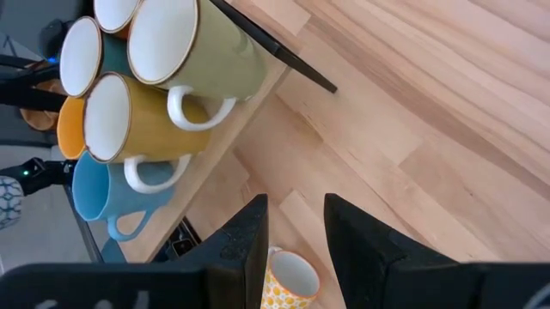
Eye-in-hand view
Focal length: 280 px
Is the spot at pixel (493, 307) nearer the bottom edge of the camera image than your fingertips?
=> Yes.
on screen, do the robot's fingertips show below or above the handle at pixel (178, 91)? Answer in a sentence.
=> The robot's fingertips appear below the handle at pixel (178, 91) in the image.
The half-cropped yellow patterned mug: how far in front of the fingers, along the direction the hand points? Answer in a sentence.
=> The axial distance from the jaws to the half-cropped yellow patterned mug is 21.7 centimeters.
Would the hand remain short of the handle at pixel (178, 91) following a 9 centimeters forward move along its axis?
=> yes
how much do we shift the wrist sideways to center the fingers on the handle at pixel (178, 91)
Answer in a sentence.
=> With respect to the gripper tips, the lateral displacement of the handle at pixel (178, 91) is 10.3 centimeters left.
